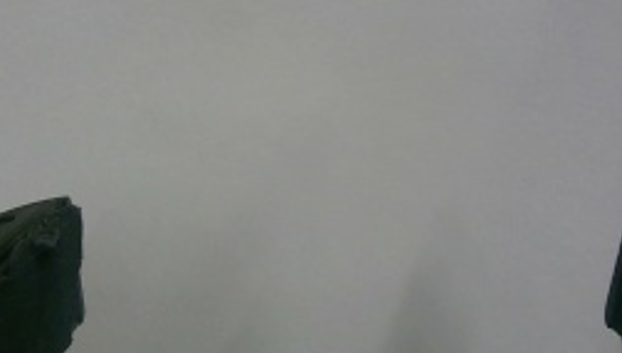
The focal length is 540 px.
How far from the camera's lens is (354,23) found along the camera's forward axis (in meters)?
0.228

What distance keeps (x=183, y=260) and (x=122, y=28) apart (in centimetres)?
10.3

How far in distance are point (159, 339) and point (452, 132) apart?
0.410ft

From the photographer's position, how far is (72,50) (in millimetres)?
194

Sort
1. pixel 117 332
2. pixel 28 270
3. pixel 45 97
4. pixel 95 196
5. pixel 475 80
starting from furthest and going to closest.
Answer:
pixel 475 80 → pixel 45 97 → pixel 95 196 → pixel 117 332 → pixel 28 270

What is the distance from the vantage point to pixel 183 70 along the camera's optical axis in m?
0.197

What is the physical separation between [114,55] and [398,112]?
10.6 cm

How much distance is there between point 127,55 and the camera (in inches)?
7.74

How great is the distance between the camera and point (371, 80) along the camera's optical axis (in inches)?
8.22

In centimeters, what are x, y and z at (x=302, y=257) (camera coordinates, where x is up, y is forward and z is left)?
(-2.4, 15.8, 0.3)

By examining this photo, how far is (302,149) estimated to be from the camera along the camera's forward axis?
18.3cm

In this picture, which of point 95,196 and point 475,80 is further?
point 475,80

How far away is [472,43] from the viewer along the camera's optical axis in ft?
0.762

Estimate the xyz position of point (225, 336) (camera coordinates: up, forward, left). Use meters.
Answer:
(-0.043, 0.140, 0.023)

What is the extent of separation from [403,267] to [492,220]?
3.8 cm

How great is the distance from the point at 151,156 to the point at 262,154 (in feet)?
0.118

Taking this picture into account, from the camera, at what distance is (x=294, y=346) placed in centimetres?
14.1

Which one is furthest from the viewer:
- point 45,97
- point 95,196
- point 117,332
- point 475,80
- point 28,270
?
point 475,80

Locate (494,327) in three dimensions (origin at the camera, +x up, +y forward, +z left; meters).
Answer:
(-0.044, 0.154, -0.053)

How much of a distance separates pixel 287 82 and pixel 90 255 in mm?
94

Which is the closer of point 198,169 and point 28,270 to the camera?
point 28,270

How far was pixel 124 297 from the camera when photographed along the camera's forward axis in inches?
5.58

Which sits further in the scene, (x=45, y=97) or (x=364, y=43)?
(x=364, y=43)
